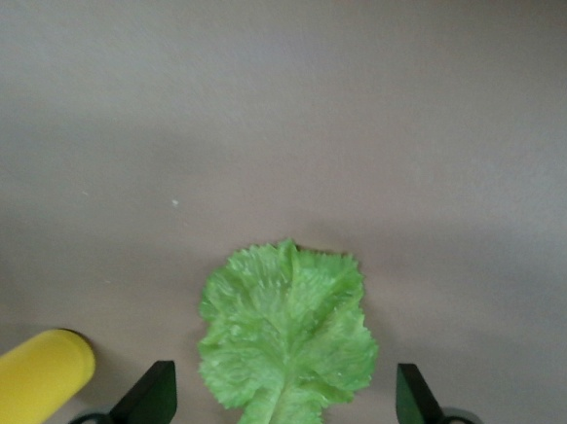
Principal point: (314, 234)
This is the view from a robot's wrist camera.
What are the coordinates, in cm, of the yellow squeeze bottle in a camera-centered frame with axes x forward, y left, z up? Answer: (22.9, 16.1, -8.1)
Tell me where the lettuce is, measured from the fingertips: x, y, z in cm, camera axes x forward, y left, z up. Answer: (8.0, 0.6, -1.5)
